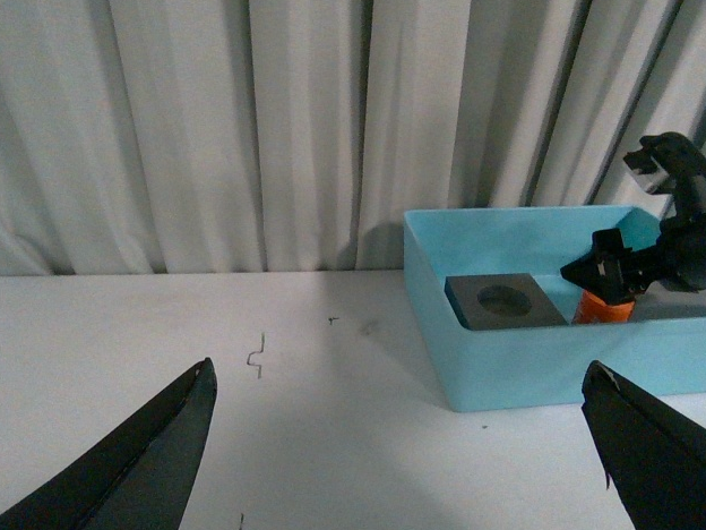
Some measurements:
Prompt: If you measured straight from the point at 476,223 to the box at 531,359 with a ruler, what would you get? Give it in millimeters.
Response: 239 mm

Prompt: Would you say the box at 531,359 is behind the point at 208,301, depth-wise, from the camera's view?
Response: Nope

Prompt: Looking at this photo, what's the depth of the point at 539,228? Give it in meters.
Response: 0.588 m

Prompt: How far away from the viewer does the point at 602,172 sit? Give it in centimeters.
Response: 58.5 cm

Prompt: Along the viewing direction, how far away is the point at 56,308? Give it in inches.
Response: 21.3 in

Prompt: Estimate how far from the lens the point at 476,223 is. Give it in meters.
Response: 0.575 m

